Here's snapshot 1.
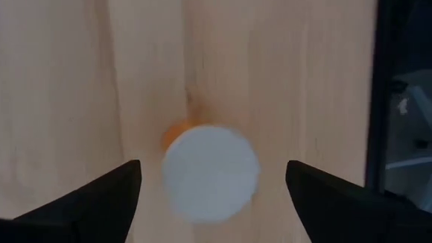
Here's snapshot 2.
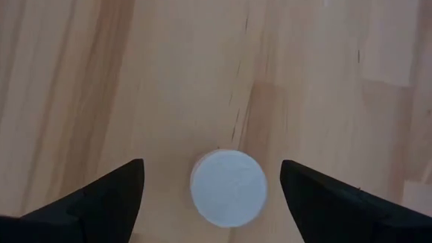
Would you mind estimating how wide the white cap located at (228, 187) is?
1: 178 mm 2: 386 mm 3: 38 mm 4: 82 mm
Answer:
3
